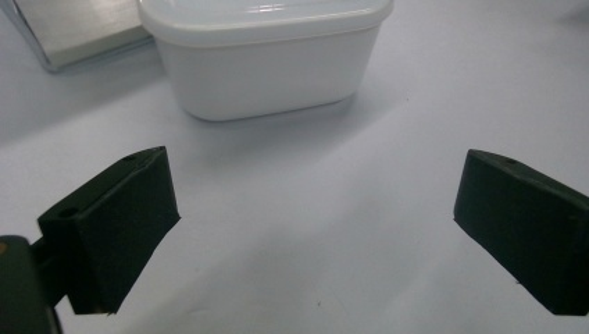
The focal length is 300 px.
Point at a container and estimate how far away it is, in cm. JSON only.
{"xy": [263, 57], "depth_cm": 14.3}
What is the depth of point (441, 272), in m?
0.14
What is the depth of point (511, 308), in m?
0.13
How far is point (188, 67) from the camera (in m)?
0.14
